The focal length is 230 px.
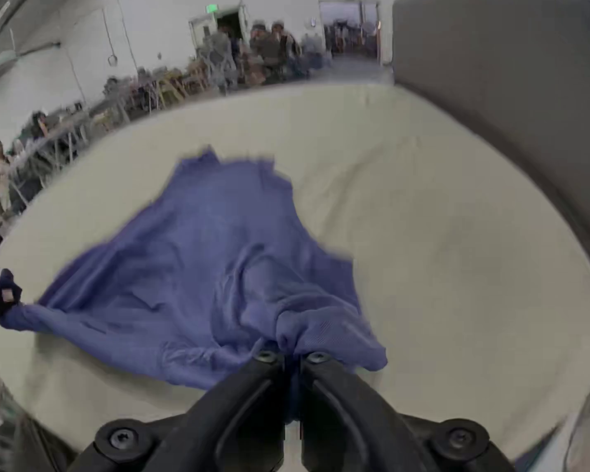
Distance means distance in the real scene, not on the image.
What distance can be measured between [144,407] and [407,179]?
51.2 cm

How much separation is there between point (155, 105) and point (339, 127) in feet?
16.99

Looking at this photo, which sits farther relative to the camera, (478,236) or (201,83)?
(201,83)

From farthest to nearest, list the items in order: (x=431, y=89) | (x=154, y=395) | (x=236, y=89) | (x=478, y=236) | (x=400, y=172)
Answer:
(x=236, y=89)
(x=431, y=89)
(x=400, y=172)
(x=478, y=236)
(x=154, y=395)

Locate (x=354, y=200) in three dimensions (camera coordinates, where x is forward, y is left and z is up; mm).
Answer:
(360, -94, 57)

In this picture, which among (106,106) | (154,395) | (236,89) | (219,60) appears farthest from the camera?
(236,89)

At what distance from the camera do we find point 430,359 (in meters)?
0.18

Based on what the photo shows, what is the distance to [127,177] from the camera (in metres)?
0.56

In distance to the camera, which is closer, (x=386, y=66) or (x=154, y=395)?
(x=154, y=395)

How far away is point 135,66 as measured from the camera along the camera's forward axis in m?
4.68

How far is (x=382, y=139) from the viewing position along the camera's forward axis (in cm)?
51.8

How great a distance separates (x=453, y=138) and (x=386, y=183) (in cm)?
35.7

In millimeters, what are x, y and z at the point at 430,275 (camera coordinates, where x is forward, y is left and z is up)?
(248, -162, -46)

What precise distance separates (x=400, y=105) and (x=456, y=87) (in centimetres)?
22.9

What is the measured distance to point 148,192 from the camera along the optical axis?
1.531ft

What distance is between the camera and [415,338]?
0.653ft

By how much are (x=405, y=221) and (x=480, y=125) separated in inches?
21.64

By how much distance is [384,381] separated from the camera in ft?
0.58

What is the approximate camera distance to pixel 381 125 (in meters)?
0.59

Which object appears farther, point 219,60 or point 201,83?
point 201,83

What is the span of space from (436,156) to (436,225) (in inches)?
9.53

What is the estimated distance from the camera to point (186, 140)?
68.0cm

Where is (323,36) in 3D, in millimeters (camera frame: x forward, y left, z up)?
(4817, -792, 5380)
